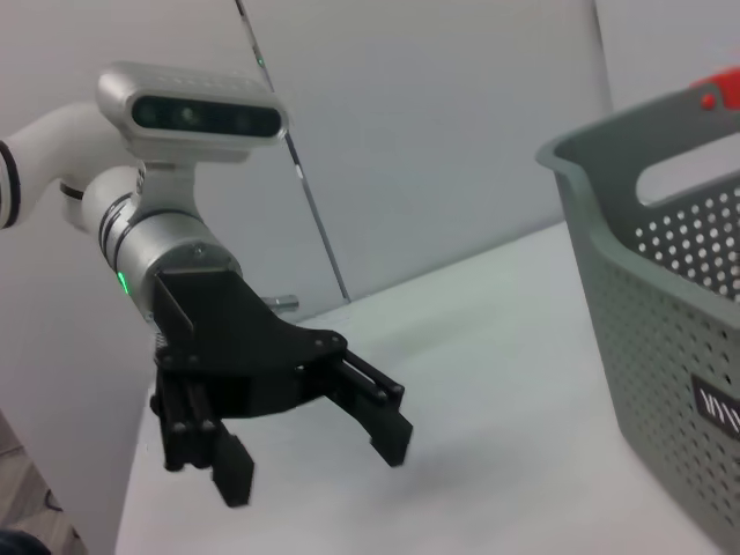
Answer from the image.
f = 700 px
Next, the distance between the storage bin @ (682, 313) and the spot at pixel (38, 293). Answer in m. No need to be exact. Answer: 0.63
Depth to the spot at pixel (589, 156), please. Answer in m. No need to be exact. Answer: 0.41
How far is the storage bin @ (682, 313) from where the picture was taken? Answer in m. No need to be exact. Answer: 0.29
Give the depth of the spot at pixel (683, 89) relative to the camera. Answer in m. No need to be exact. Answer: 0.42
